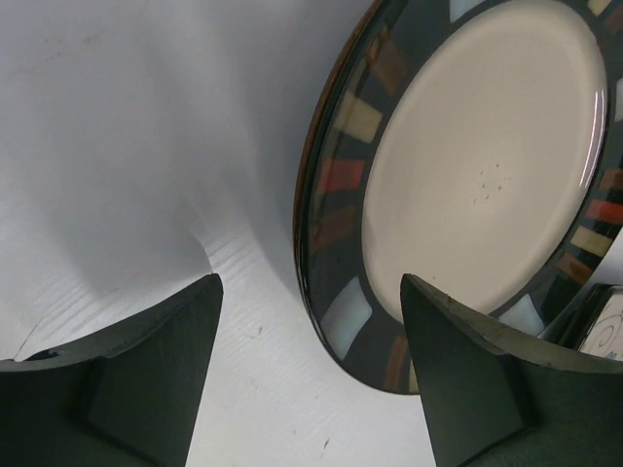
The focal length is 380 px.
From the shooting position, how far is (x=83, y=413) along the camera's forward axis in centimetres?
6.2

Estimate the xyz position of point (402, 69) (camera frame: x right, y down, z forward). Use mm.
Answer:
(30, -58, 130)

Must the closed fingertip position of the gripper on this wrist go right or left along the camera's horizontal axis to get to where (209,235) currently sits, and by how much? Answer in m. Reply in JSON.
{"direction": "left", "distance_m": 0.040}

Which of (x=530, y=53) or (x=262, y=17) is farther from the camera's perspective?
(x=530, y=53)

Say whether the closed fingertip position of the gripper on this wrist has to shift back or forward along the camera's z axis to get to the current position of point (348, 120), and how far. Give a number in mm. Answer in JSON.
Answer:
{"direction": "back", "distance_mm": 28}

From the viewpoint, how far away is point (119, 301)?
144 mm

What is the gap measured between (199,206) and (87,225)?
0.038 meters

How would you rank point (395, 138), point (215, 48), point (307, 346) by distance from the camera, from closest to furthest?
point (215, 48)
point (395, 138)
point (307, 346)

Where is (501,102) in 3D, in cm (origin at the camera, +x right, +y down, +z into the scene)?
(8.5, -6.2, 17.1)

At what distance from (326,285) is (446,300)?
4.8 centimetres

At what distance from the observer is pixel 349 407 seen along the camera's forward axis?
23.9cm

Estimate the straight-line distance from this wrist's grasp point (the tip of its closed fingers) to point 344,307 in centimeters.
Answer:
2.0

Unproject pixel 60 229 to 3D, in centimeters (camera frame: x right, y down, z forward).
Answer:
(-8.4, -0.3, 12.6)

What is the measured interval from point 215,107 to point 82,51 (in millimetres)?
42

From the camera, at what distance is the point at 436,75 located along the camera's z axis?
14.6cm

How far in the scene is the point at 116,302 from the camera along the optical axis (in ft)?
0.472

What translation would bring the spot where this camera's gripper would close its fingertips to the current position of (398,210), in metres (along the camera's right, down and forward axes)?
(0.039, -0.030, 0.017)

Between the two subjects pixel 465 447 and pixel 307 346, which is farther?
pixel 307 346

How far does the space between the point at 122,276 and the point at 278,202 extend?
67mm

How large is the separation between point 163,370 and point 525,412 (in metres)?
0.079

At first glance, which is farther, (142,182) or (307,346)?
(307,346)

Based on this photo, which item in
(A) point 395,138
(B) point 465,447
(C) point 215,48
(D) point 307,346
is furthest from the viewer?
(D) point 307,346

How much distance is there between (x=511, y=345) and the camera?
79 millimetres

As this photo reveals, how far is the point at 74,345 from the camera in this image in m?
0.081

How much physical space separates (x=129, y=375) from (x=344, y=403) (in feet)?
0.597

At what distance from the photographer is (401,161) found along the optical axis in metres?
0.156

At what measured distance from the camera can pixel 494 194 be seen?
19.5 centimetres
